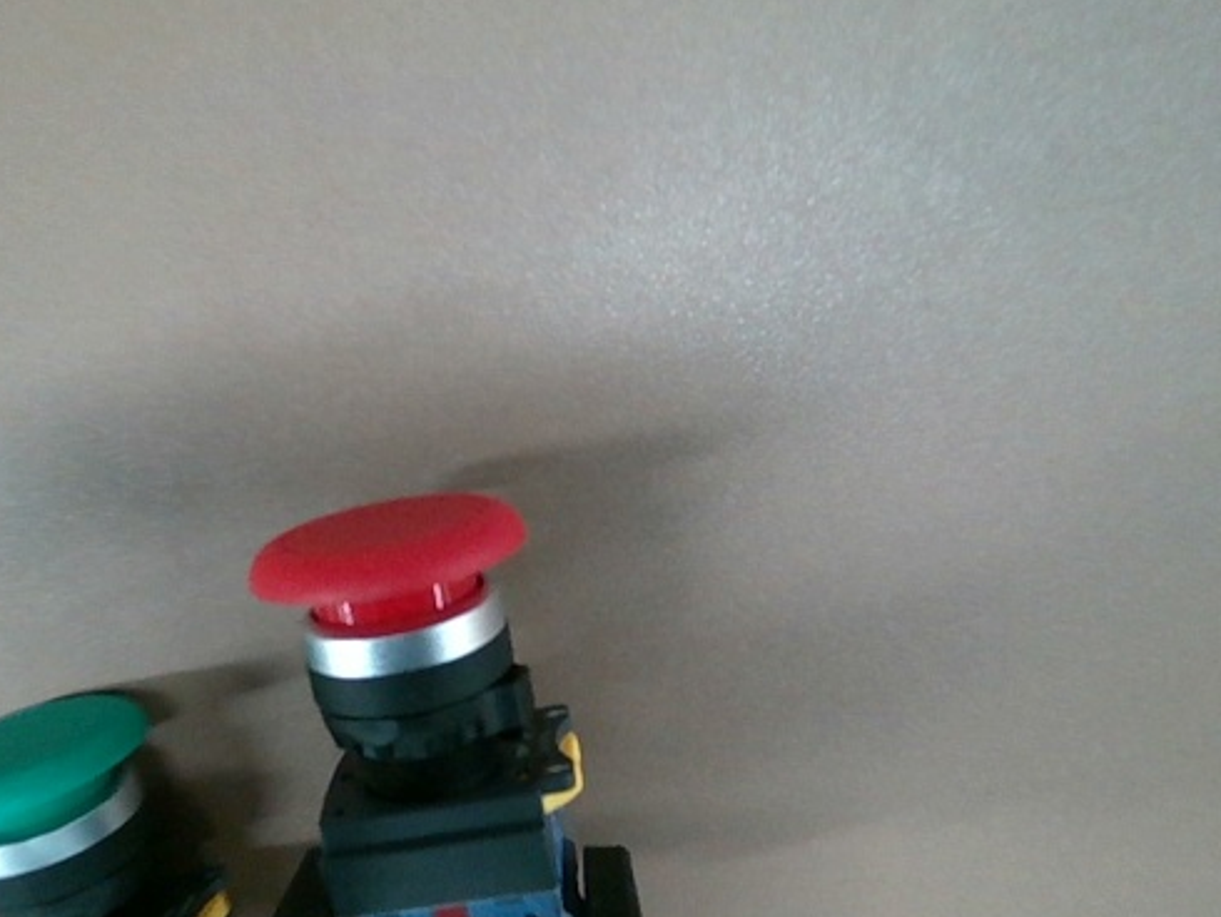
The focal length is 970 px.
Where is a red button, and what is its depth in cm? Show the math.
Pixel: (392, 556)
Endpoints: (253, 589), (521, 545)
Size in the image = √((521 - 253)² + (589 - 545)²) = 272 px
Physical size ≈ 3.8 cm
Distance = focal length × physical size / size in the image = 970 × 3.8 / 272 = 13.6 cm
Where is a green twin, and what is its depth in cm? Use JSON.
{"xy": [33, 781], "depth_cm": 15.0}
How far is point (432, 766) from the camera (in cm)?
13.6
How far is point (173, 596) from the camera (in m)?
0.171
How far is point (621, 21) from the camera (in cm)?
14.9
